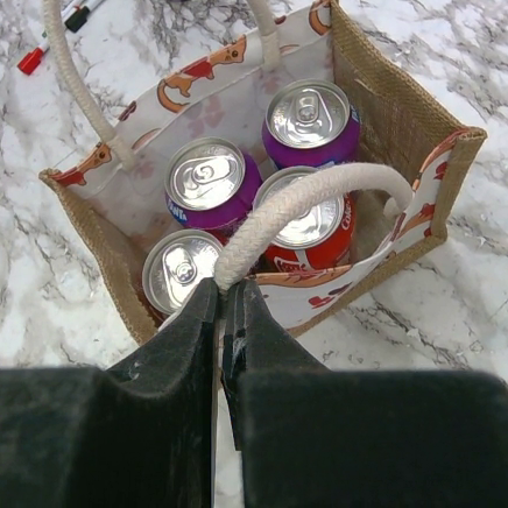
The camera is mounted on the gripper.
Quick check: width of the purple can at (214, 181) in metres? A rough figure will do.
Roughly 0.06 m.
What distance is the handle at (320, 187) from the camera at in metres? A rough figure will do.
It's about 0.14 m away.
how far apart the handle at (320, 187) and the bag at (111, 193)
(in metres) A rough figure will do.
Around 0.20 m.
